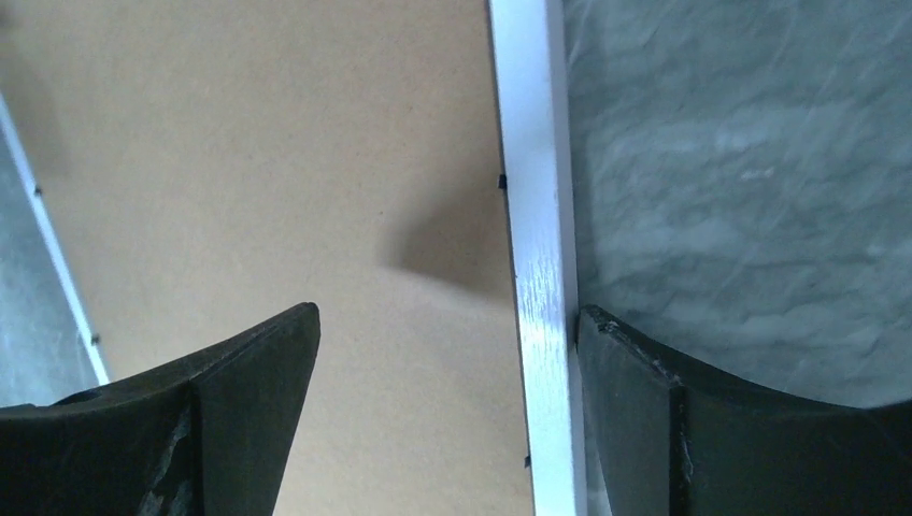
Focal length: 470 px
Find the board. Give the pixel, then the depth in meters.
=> (270,160), 0.194 m
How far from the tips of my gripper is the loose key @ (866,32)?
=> I can't see the loose key here.
